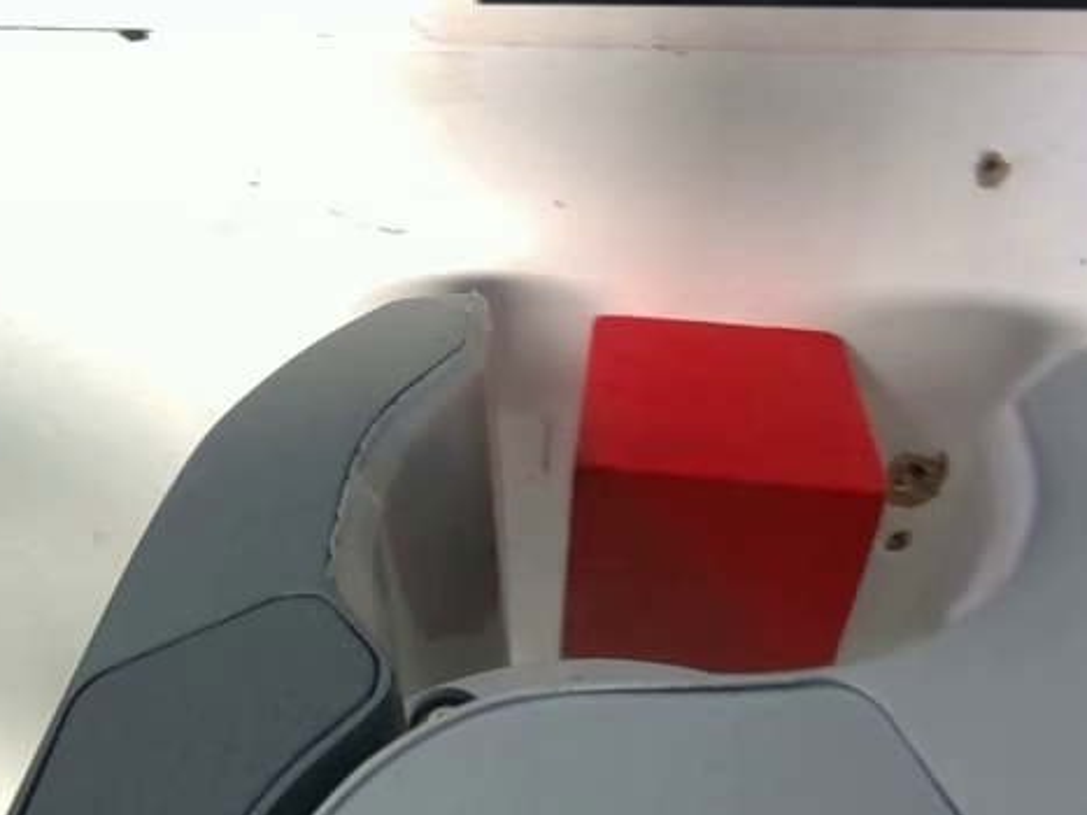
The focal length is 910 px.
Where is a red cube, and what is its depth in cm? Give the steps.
Position in the image: (729, 469)
Edges: (576, 486), (880, 510)
Size in pixels = sqrt((880 - 576)^2 + (510 - 486)^2) = 305 px
True size ≈ 3.8 cm
Distance from the camera = focal length * true size / size in pixels = 910 * 3.8 / 305 = 11.3 cm
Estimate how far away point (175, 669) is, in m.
0.073
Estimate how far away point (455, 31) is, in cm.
12.8
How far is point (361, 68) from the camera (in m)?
0.132
